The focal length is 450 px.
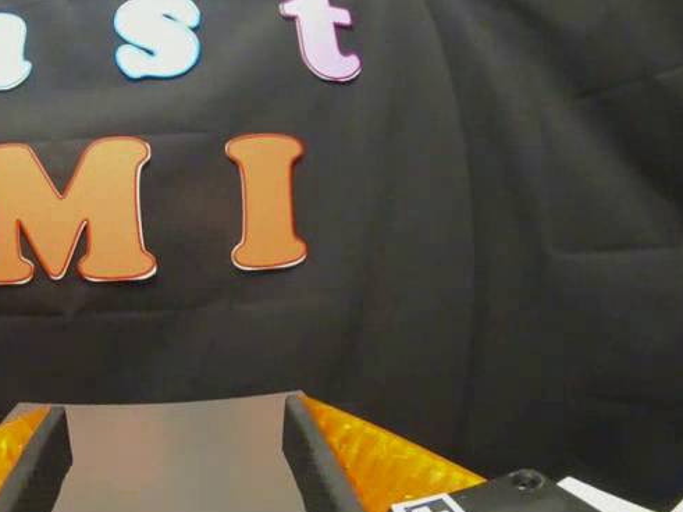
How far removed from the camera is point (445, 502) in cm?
8.3

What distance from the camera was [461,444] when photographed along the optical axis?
3.812 feet

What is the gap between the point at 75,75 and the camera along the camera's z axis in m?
0.76

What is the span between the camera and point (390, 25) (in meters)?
1.06

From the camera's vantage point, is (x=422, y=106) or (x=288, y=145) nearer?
(x=288, y=145)

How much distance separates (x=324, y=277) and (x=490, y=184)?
508mm

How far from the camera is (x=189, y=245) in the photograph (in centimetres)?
87.0

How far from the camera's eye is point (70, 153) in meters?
0.76

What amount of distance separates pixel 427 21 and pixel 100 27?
88.5 cm

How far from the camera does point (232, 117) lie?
2.932 ft

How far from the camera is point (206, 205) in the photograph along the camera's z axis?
0.88m

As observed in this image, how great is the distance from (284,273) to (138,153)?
0.42 meters

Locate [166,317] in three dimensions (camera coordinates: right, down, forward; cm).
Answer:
(-35.2, 15.1, 86.5)

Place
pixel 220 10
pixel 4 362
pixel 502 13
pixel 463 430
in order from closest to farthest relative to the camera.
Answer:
pixel 4 362 < pixel 220 10 < pixel 502 13 < pixel 463 430

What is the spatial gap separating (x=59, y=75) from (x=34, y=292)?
54.9 cm

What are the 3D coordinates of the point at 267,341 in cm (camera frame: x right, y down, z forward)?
(-15.2, 21.4, 95.7)

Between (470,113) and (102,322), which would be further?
(470,113)

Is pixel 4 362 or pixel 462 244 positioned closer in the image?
pixel 4 362

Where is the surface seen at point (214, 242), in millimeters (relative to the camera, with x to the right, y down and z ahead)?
(-258, -30, 891)

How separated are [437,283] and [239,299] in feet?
1.61

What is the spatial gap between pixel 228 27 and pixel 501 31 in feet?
2.41

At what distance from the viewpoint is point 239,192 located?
2.972 ft

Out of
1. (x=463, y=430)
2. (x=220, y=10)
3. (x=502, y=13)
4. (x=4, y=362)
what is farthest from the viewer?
(x=463, y=430)
